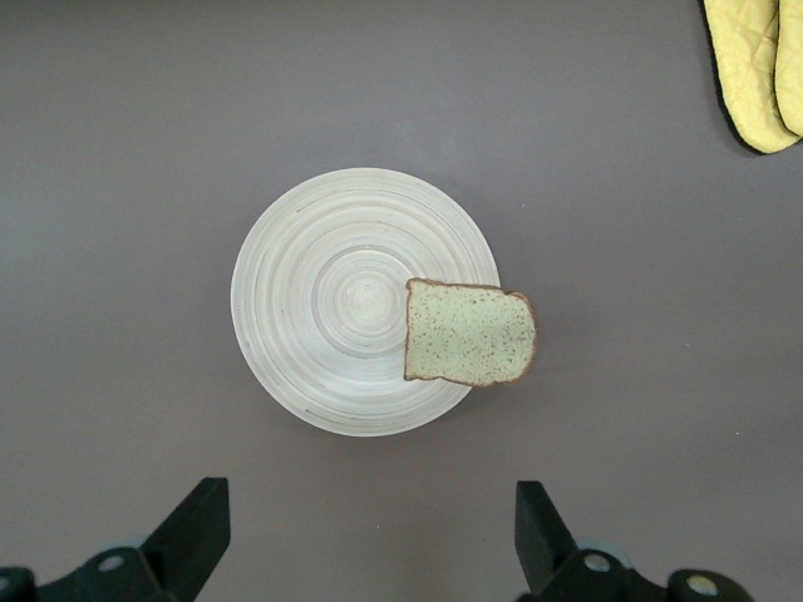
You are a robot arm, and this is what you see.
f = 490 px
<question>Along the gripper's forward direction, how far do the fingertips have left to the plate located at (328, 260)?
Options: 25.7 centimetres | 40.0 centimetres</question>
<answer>40.0 centimetres</answer>
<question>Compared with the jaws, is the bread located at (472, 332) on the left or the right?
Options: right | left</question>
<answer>right</answer>
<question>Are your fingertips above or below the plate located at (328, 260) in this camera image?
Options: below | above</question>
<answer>below</answer>
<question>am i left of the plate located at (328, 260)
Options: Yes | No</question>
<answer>No</answer>
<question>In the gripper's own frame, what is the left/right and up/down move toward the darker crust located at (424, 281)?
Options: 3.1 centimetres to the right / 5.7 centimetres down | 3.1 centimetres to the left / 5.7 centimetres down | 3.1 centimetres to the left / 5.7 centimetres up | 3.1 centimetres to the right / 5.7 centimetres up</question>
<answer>3.1 centimetres to the right / 5.7 centimetres up</answer>
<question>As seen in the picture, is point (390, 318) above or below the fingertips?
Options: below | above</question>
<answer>above</answer>
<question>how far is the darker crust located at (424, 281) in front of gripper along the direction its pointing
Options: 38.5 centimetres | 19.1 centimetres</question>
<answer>38.5 centimetres</answer>
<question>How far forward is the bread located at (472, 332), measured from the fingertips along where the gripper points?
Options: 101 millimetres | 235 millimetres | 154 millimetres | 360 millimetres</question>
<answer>360 millimetres</answer>
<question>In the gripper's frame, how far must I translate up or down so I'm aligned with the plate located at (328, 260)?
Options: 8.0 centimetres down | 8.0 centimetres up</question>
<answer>8.0 centimetres up</answer>
